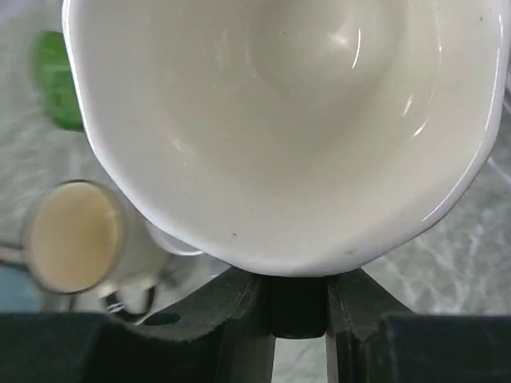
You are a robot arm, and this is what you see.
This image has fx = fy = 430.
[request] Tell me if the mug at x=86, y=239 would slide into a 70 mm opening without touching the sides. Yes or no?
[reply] No
